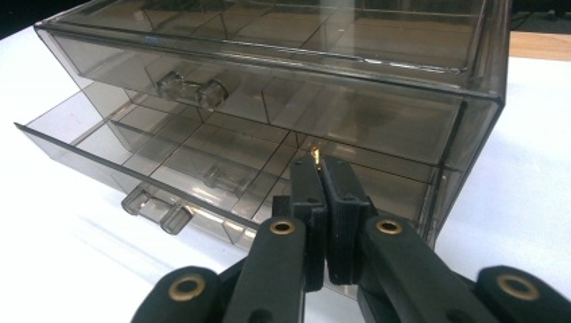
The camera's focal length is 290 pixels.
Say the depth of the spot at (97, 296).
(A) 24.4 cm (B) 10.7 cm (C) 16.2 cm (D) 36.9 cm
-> C
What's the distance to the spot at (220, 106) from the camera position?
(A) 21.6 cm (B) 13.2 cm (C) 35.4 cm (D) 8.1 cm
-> B
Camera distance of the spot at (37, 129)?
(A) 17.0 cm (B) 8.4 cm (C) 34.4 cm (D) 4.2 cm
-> A
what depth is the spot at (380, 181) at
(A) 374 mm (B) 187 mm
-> B
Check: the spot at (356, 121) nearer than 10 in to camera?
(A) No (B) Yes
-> B
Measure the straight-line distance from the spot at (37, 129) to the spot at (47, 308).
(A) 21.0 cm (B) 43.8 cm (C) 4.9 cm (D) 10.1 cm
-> D
